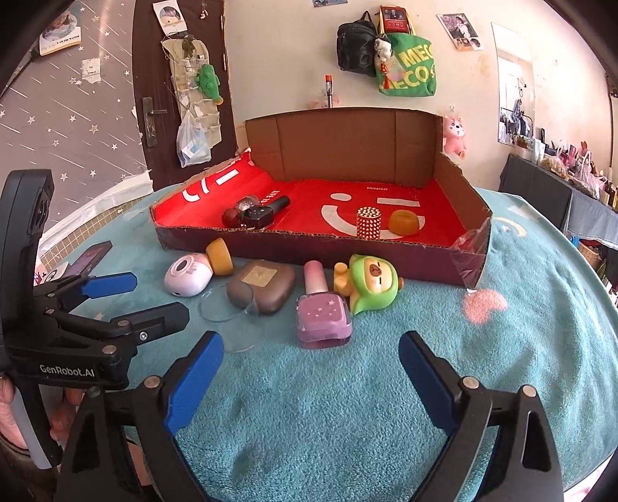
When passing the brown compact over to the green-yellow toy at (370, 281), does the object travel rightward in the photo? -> yes
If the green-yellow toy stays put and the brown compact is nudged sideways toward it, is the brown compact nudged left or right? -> right
